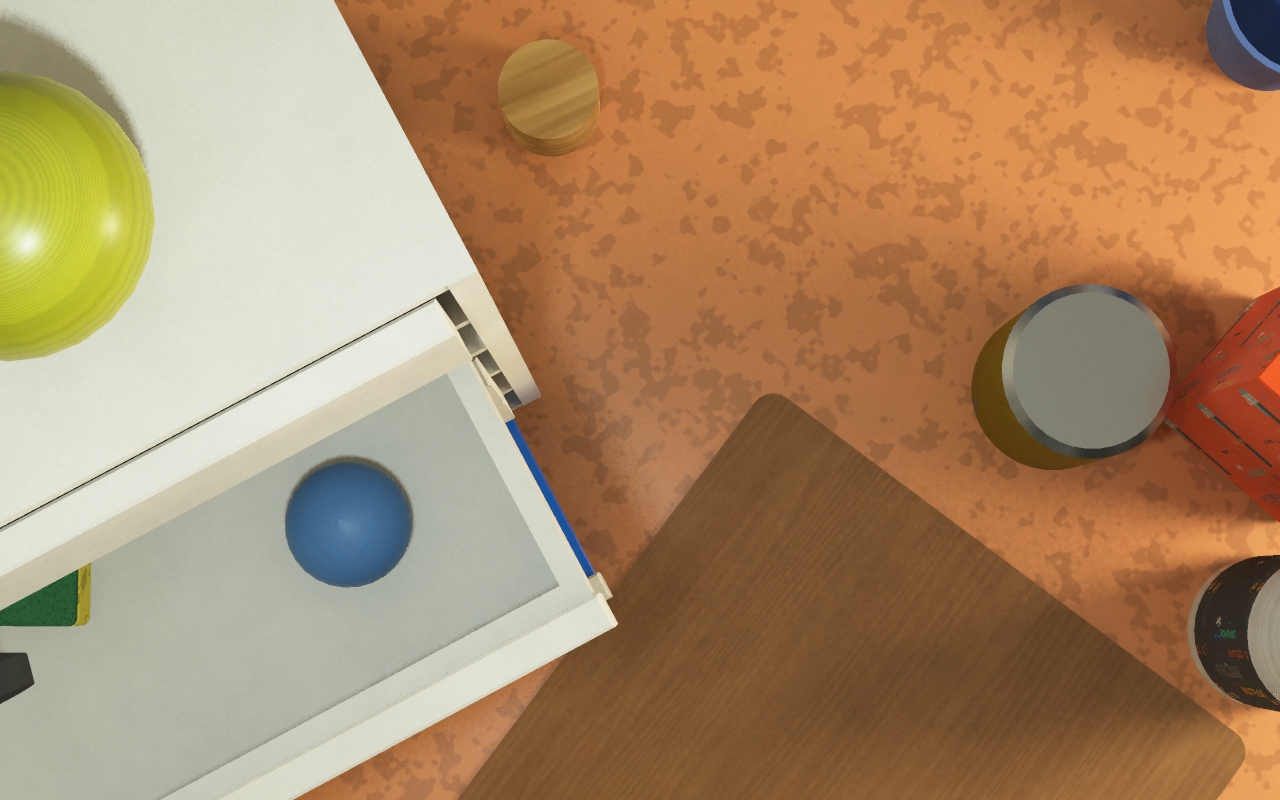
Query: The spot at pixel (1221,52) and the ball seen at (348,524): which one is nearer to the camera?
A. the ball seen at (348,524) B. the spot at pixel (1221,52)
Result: A
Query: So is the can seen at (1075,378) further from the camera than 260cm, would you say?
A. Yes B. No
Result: B
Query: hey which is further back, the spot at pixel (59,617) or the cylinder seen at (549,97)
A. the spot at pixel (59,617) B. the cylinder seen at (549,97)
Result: B
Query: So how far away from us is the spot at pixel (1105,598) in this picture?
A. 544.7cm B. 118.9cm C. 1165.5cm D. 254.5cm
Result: B
